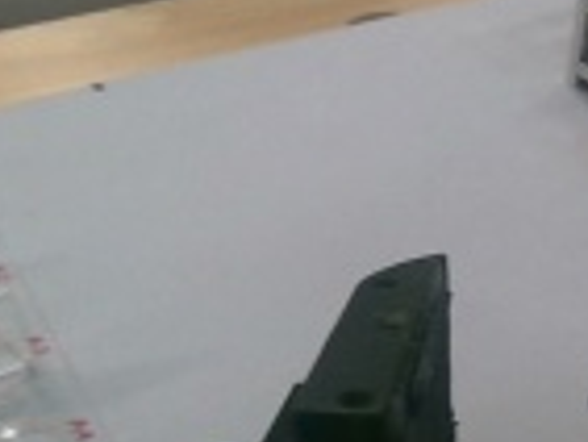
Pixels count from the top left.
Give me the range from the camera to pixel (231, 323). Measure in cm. 29.0 cm
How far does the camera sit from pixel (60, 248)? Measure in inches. 12.7 in
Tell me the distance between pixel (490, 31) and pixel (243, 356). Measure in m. 0.231 m
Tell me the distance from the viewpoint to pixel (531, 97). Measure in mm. 388 mm
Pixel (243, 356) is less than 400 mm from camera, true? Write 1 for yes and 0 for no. 1
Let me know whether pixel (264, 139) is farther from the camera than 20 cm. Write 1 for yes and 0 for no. 1
